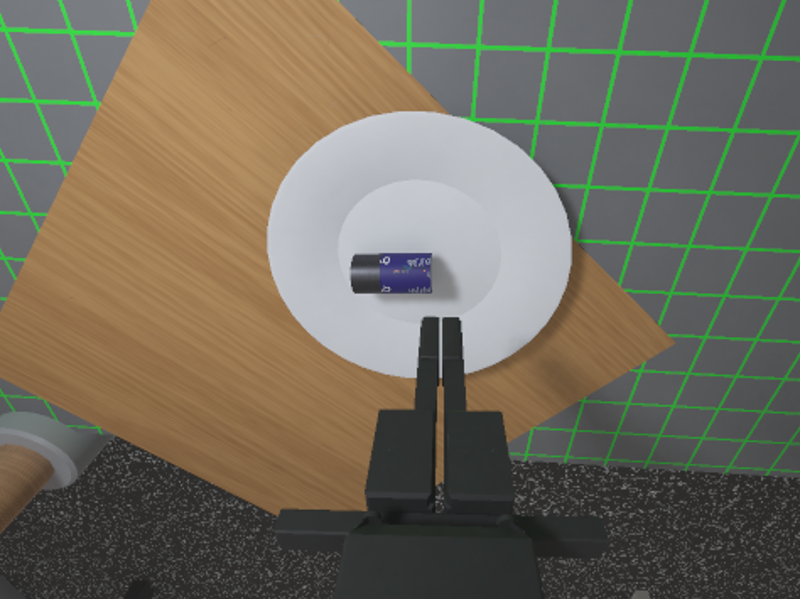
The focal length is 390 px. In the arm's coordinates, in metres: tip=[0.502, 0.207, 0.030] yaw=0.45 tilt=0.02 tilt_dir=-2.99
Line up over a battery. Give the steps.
Battery: at (392, 274)
Going straight down, the gripper lands at: (444, 246)
Offset right in the image: about -0.031 m
Offset up in the image: about -0.007 m
Image right, in the arm's axes = (cos(yaw), sin(yaw)) = (cos(0.45), sin(0.45)) = (0.900, 0.435)
Image up, in the arm's axes = (-sin(yaw), cos(yaw)) = (-0.435, 0.900)
Move = offset right * image right + offset up * image up = -0.031 * (0.900, 0.435) + (-0.007) * (-0.435, 0.900) = (-0.025, -0.020) m
Target = tip + move = (0.502, 0.207) + (-0.025, -0.020) = (0.477, 0.187) m
Distance to move = sqrt((-0.025)^2 + (-0.020)^2) = 0.032 m
Lined up before the move (within 0.02 m)? 0.032 >= 0.02, so no
